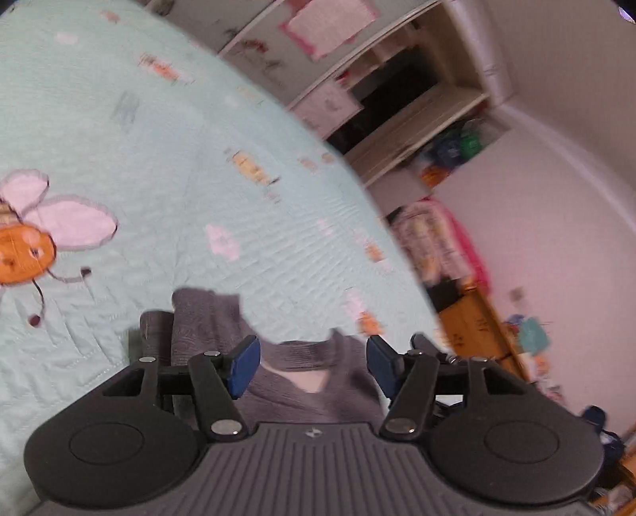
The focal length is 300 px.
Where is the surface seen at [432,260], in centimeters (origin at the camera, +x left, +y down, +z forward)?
(-67.6, -5.1, 158.6)

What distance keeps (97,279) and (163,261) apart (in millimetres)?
68

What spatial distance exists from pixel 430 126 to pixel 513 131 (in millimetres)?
843

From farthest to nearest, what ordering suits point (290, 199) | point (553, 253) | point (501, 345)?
point (553, 253), point (501, 345), point (290, 199)

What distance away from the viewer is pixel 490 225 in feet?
6.70

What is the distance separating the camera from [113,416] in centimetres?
5.6

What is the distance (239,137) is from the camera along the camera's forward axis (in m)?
0.54

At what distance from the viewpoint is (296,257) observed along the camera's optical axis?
1.423ft

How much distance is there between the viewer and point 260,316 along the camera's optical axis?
0.948 ft

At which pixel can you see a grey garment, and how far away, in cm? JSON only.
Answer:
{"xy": [291, 397], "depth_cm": 23.6}

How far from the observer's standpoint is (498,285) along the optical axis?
6.074ft

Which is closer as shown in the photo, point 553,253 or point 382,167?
point 553,253

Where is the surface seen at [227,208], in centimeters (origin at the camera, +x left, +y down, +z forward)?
(10.8, -7.8, 36.1)

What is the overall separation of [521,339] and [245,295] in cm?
201.8

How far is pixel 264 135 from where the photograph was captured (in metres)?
0.68

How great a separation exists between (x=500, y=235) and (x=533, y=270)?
39.5 cm

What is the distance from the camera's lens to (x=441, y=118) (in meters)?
2.33

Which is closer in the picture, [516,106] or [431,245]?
[431,245]
